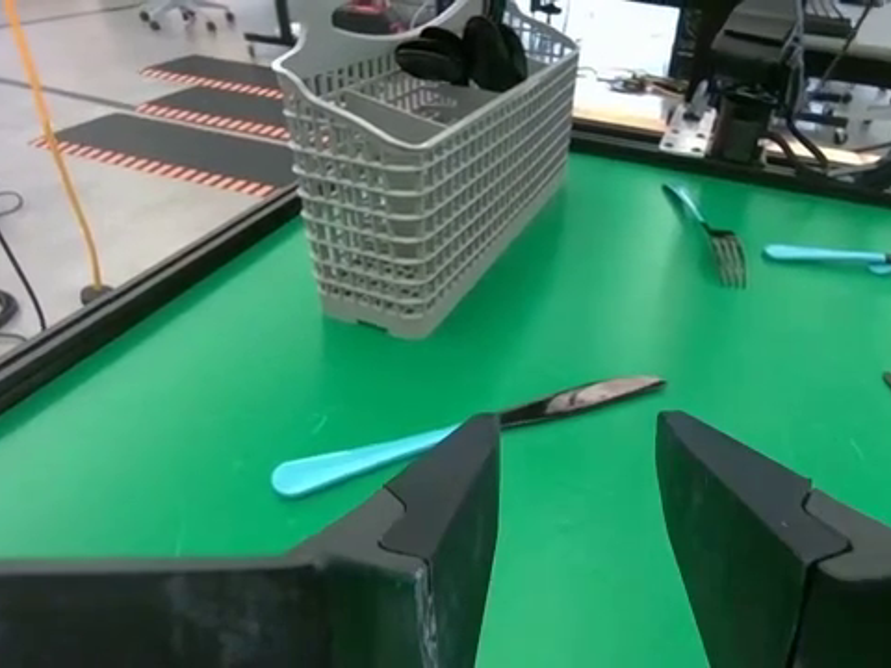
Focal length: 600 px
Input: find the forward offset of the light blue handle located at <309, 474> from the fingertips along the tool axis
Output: 169 mm
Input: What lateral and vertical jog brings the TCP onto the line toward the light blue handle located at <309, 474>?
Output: left 124 mm / down 114 mm
